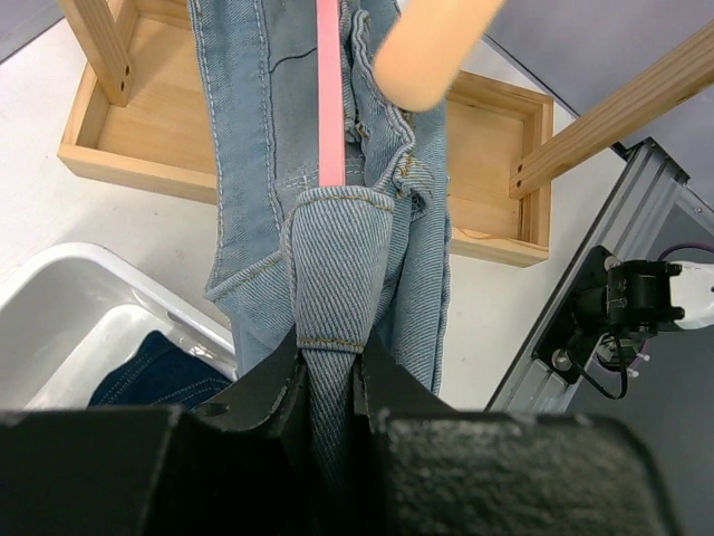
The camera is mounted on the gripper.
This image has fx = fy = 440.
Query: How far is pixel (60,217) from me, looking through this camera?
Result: about 0.478 metres
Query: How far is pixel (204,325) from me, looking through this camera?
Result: about 0.328 metres
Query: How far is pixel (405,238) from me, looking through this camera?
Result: about 0.160 metres
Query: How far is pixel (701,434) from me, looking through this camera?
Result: about 0.612 metres
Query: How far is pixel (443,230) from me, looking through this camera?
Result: about 0.167 metres
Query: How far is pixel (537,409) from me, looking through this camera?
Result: about 0.560 metres
